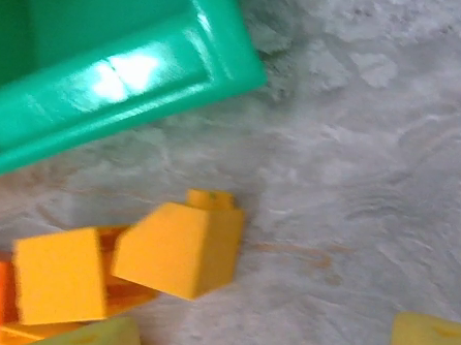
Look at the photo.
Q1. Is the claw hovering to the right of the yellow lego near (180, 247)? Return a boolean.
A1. True

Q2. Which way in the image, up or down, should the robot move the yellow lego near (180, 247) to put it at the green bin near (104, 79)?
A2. Up

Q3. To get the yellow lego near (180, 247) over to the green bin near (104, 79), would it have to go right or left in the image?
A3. Left

